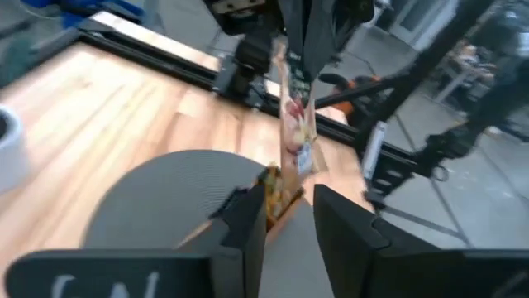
<question>How far ahead of the fingertips, in the direction they point, is the plant pot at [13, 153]?</question>
<answer>roughly 19.2 centimeters</answer>
<question>What left-right shift would put the TCP in line with the plant pot?</question>
<answer>left 30.6 centimeters</answer>
